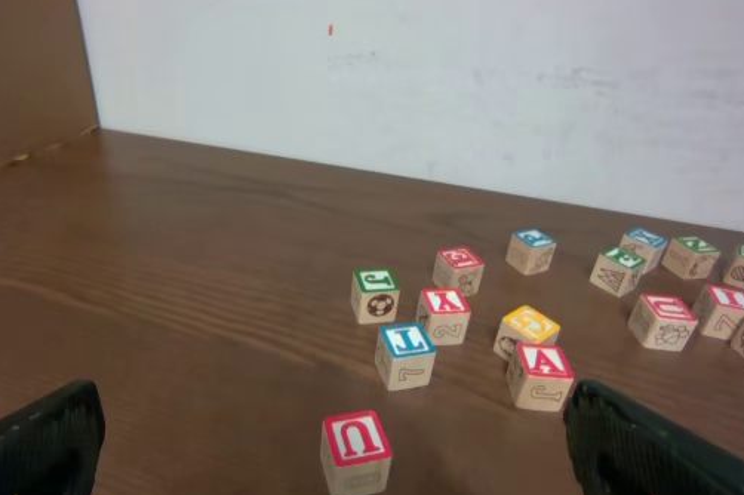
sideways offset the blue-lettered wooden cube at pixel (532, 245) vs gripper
18.0 centimeters right

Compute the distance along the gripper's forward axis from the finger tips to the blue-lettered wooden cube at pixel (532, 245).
approximately 31.2 centimeters

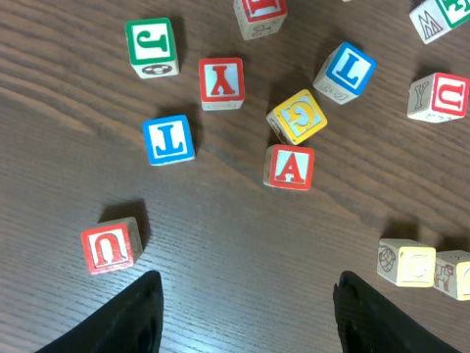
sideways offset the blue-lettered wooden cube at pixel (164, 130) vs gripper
5.5 centimeters left

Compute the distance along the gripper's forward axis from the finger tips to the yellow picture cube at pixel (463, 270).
approximately 11.5 centimeters

